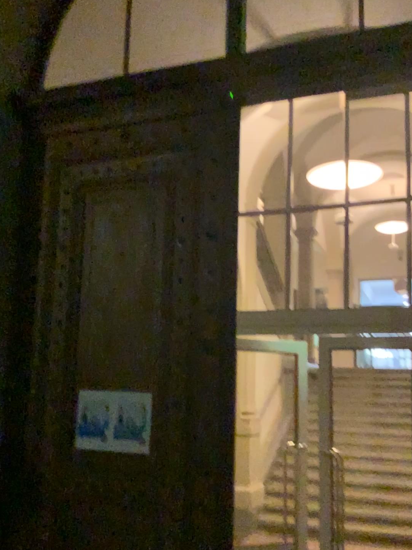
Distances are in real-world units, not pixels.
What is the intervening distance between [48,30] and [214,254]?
1.71 metres

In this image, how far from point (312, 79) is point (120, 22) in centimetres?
183

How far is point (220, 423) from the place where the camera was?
2877 mm

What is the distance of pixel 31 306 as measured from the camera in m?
3.36

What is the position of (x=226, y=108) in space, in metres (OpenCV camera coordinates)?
(0.10, -0.84, 3.13)

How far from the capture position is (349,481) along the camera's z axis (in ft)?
15.8

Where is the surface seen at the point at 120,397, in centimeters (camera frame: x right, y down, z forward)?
(-44, 63, 311)

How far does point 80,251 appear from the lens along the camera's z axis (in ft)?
11.0

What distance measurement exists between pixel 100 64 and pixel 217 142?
1.49 m

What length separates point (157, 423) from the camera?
3.00 metres

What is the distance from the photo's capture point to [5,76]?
336cm

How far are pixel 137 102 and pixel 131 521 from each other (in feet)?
7.07

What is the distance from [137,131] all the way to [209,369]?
1.34 meters

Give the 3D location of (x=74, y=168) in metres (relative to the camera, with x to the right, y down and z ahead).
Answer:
(-0.74, -0.60, 3.45)

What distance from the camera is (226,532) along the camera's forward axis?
9.12ft

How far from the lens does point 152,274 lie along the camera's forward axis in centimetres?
317

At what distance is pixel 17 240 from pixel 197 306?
1.11 m

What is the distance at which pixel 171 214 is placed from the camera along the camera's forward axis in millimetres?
3187
